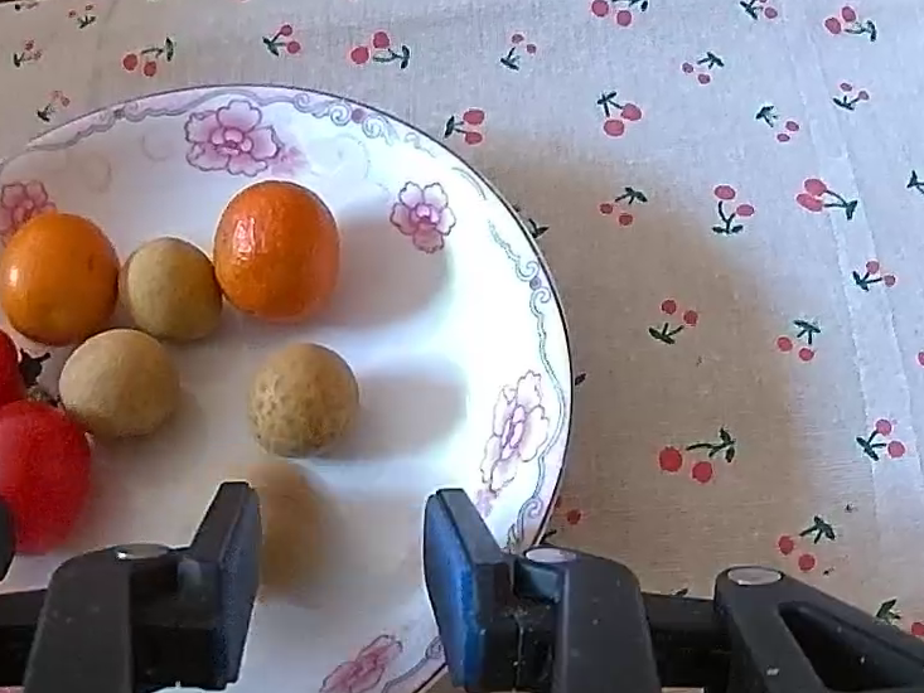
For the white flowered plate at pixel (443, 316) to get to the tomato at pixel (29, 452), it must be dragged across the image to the left.
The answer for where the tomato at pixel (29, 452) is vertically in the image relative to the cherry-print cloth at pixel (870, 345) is down.
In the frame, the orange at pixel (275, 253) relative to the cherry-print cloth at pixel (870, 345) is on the left.
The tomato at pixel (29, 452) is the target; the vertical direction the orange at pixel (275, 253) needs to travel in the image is down.
